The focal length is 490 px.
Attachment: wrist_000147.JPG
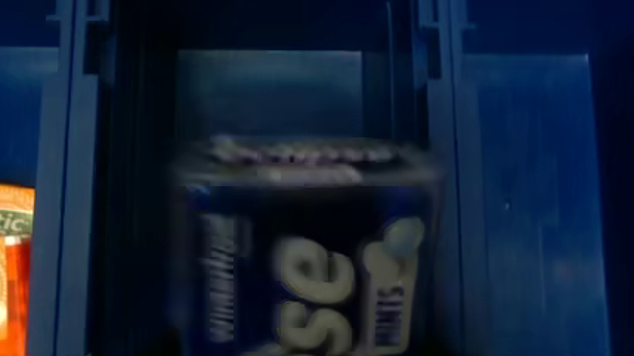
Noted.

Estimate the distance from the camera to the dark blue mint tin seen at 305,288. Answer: 8.2 cm.
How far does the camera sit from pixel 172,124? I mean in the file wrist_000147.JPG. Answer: 19.5 cm.
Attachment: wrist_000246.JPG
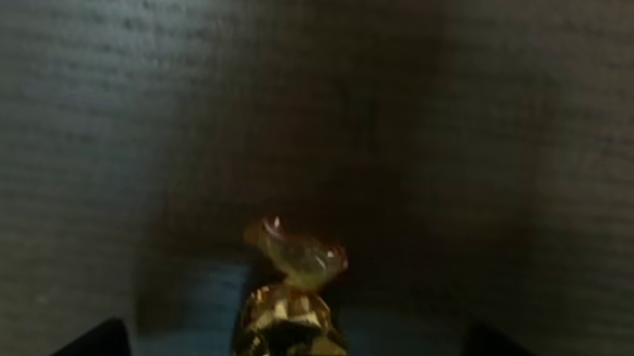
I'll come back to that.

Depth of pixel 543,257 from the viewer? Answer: 10.1 cm.
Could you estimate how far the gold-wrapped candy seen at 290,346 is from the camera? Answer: 8.8 cm.
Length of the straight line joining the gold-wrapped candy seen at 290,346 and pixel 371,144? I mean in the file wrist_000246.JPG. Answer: 4.0 cm.
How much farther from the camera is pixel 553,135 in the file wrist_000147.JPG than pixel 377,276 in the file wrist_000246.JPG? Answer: 11.1 cm.
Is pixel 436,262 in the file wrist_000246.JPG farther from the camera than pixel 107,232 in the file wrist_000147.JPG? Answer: No.
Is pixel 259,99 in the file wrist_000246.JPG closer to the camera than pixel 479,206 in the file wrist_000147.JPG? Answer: Yes.
